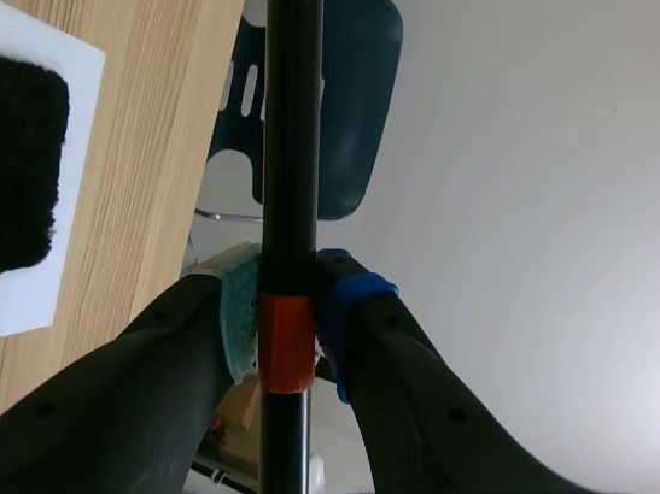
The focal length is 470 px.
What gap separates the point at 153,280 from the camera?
1.594 feet

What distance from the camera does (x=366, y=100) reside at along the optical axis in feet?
2.906

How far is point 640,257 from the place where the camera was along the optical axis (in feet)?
3.553

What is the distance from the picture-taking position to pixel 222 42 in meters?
0.477

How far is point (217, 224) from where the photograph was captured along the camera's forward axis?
1.589 m

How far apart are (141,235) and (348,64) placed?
0.573 m

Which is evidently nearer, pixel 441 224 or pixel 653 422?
pixel 441 224

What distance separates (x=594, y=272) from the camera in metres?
1.154

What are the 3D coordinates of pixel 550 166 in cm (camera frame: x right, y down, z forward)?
(48.6, -17.7, 103.0)

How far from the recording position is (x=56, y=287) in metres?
0.252

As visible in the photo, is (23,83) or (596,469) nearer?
(23,83)

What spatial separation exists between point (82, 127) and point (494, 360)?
148.6 cm

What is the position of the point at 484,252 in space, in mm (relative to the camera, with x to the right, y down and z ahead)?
(407, 14, 1241)

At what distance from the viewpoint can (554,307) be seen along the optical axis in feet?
4.171

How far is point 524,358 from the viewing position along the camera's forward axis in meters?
1.445

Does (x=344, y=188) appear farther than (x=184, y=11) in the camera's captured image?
Yes

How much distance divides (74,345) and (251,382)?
1715 millimetres

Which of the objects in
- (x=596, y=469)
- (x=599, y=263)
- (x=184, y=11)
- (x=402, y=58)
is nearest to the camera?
(x=184, y=11)

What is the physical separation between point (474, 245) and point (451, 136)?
316mm

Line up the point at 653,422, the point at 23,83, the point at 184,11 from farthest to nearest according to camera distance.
the point at 653,422
the point at 184,11
the point at 23,83

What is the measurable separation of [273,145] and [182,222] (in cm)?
42.4

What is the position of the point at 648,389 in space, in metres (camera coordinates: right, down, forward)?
(0.917, 0.412, 1.329)

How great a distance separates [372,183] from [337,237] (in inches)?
9.72
